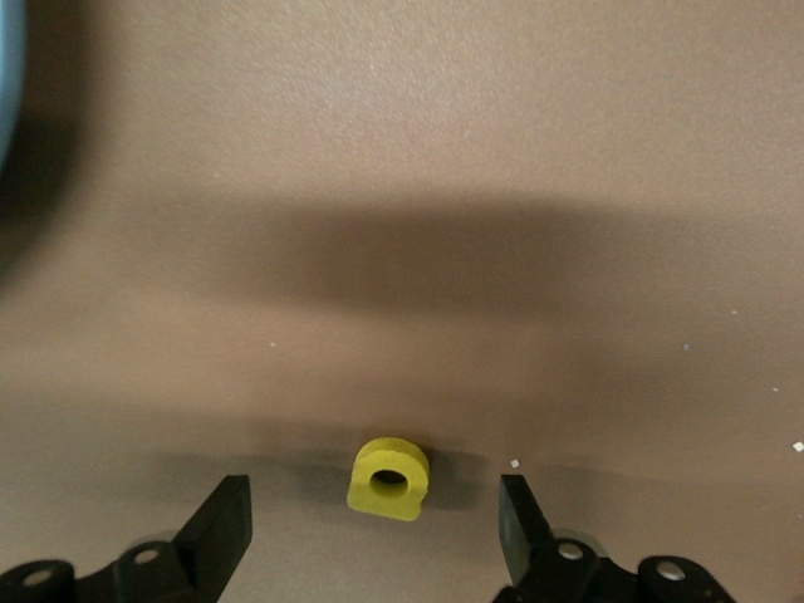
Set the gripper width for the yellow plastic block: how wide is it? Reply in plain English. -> The estimated width of the yellow plastic block is 2.3 cm.
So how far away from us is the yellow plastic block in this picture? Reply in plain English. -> The z-distance from the camera to the yellow plastic block is 15.7 cm.
